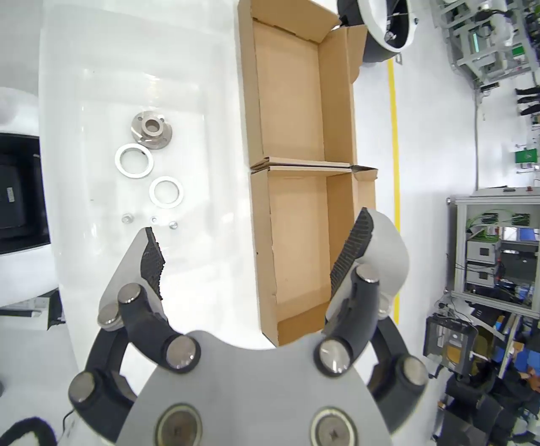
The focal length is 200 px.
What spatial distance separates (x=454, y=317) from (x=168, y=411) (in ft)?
10.933

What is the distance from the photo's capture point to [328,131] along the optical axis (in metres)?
0.469

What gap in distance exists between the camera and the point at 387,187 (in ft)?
5.749

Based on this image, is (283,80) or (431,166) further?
(431,166)

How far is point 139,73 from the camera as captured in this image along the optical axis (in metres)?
0.300

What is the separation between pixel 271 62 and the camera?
1.332ft

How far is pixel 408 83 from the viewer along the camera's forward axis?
1874 millimetres

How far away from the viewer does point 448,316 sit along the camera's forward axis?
225.8 centimetres

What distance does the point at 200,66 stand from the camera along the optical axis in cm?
34.3

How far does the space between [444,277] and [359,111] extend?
7.598ft

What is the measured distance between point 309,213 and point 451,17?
4127 mm

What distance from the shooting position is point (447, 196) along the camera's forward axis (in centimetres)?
229.5

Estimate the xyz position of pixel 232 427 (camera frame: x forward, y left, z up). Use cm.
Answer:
(4.4, 0.6, -5.0)

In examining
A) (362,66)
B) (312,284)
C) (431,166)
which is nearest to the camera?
(312,284)

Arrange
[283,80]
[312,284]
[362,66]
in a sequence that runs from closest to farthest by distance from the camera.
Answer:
[283,80] → [312,284] → [362,66]

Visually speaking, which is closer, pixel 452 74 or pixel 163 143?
pixel 163 143

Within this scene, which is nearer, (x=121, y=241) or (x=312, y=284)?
(x=121, y=241)

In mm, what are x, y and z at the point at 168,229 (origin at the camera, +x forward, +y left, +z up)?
(326, 146, -25)

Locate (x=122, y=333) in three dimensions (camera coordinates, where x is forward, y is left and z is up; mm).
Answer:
(78, 54, -47)

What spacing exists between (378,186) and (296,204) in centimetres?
157.9

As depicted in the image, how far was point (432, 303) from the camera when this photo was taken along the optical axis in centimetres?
223.5

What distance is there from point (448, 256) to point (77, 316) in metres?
3.347

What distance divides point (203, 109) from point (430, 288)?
9.619 ft
